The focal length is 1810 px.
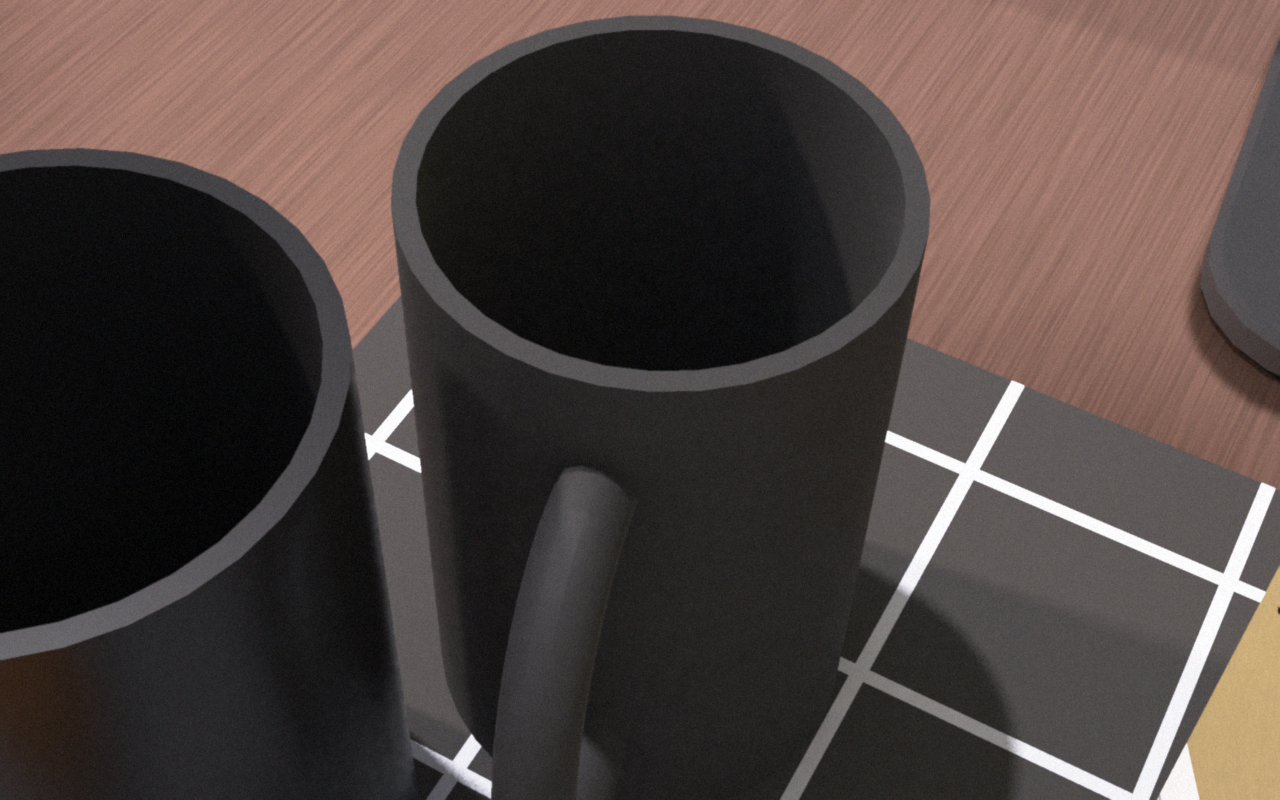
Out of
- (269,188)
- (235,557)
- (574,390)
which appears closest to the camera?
(235,557)

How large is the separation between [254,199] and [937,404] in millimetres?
162

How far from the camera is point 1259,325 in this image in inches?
13.25

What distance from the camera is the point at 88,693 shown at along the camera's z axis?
0.177 meters

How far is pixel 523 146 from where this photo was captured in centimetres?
24.9

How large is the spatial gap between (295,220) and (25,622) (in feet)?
0.383

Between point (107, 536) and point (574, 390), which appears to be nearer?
point (574, 390)

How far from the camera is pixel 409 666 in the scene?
296mm

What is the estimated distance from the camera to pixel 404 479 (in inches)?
12.59

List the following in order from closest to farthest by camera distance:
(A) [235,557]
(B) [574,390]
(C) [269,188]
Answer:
(A) [235,557] → (B) [574,390] → (C) [269,188]

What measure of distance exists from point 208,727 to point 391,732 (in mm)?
50

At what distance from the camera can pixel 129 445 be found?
252 millimetres

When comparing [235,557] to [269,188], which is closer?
[235,557]

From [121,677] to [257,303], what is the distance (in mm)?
58

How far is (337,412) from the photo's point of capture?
189 millimetres

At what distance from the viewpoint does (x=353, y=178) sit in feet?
1.210

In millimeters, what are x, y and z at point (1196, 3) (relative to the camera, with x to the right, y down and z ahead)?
(127, -91, 412)

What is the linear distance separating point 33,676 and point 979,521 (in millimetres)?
187

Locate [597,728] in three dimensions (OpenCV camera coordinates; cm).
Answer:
(-0.6, 4.7, 25.6)

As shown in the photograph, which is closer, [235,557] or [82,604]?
[235,557]

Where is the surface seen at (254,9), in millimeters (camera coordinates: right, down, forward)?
(-86, -87, 403)

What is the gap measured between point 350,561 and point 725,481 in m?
0.045

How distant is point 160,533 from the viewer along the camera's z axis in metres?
0.268
